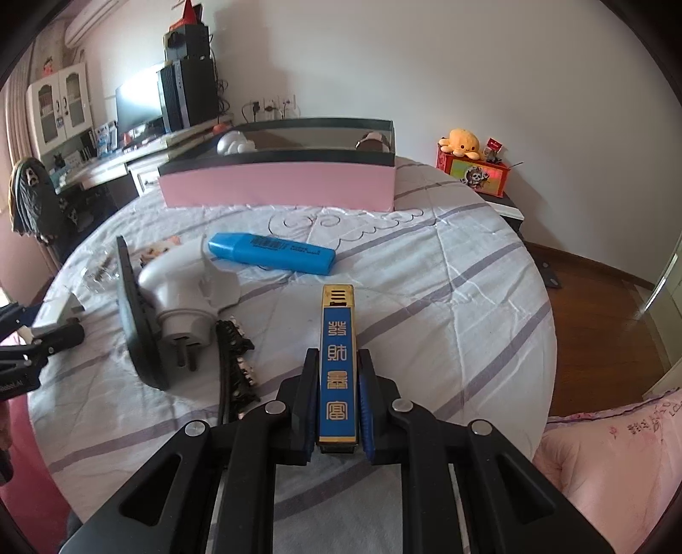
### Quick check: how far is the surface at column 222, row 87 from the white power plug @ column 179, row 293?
about 1.537 m

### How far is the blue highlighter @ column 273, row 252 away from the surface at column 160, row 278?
about 0.081 m

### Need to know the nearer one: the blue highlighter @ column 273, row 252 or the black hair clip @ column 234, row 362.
the black hair clip

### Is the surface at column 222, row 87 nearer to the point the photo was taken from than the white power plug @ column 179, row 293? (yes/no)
no

